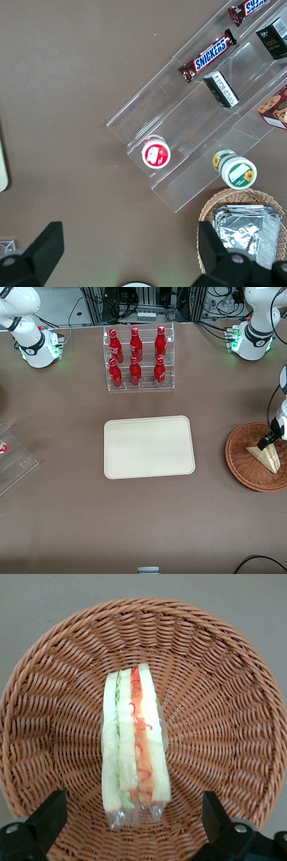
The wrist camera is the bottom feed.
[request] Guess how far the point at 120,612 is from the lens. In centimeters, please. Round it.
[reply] 22 centimeters
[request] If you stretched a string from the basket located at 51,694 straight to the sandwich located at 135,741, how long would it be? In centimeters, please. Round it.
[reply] 13 centimeters
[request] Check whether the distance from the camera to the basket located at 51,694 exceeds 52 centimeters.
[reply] no
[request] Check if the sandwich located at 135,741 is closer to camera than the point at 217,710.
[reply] yes
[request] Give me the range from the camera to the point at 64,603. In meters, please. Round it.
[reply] 0.28 meters
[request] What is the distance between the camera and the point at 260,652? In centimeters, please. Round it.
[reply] 28 centimeters
